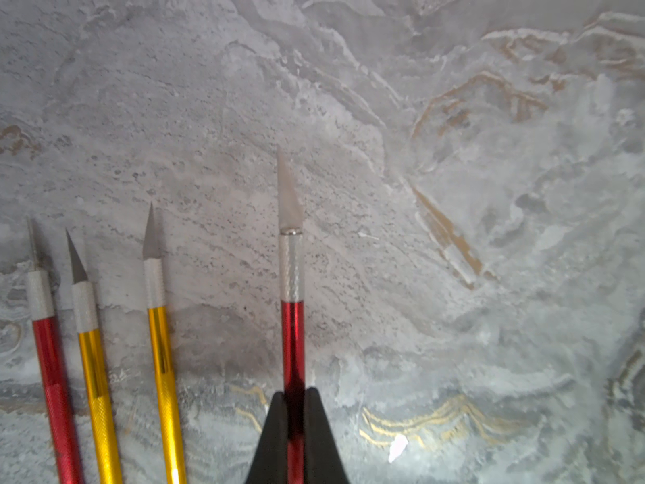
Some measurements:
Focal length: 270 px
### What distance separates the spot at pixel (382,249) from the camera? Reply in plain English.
Roughly 12.8 cm.

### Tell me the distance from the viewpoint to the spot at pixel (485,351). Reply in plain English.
13.3 cm or so.

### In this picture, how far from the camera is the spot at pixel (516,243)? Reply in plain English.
Maybe 13.6 cm.

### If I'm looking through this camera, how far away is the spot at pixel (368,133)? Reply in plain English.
The camera is 12.9 cm from the spot at pixel (368,133).

